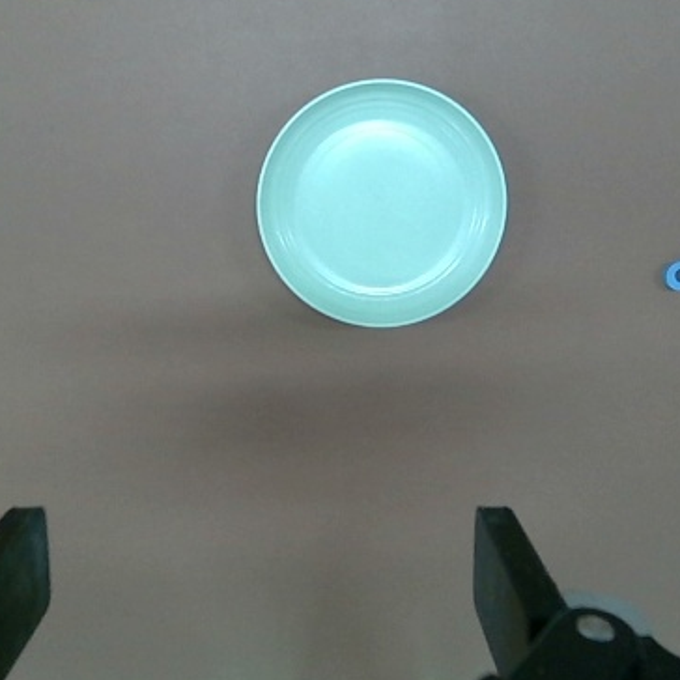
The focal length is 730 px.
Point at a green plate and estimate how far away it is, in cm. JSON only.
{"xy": [383, 180], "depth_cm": 59.1}
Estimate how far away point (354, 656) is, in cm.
65.8
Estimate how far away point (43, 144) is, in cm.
59.8
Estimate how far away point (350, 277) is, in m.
0.600
